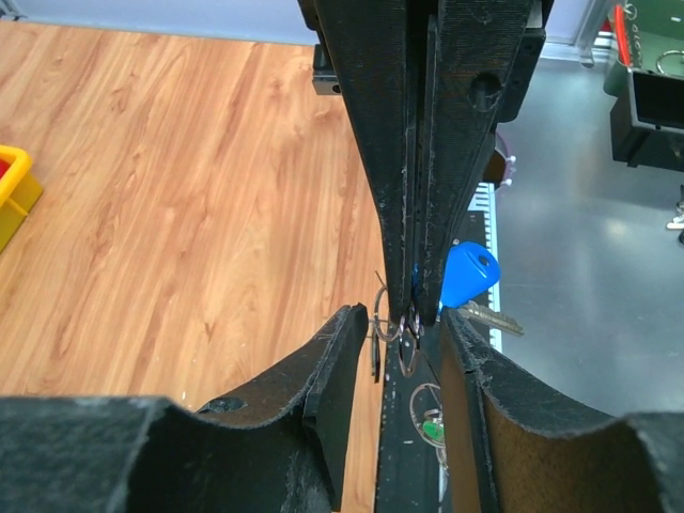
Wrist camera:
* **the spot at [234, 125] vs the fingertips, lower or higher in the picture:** higher
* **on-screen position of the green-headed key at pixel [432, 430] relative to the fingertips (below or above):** below
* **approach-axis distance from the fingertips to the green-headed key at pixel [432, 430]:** 8 centimetres
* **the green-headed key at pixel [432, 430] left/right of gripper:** right
